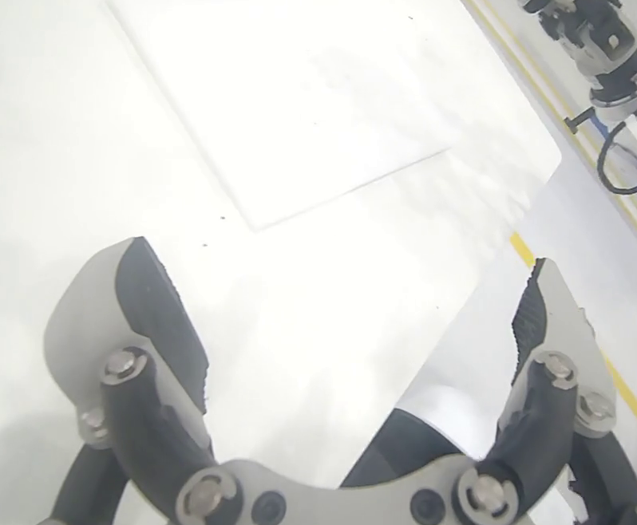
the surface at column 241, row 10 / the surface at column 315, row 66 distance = 7.9 cm.
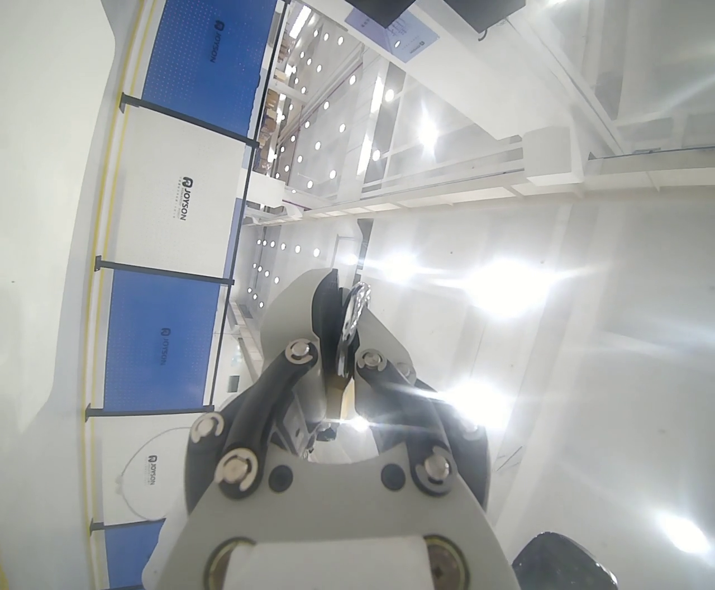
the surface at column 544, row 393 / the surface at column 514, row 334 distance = 79.2 cm.
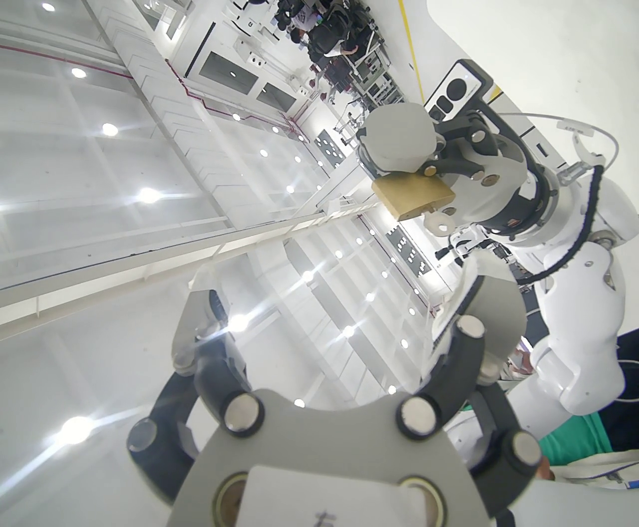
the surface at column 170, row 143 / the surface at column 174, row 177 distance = 69.6 cm.
